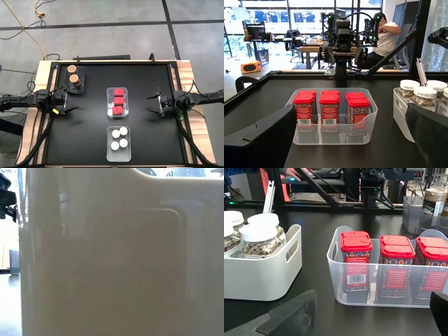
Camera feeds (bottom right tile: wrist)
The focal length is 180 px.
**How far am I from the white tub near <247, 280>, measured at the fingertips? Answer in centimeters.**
20.6 centimetres

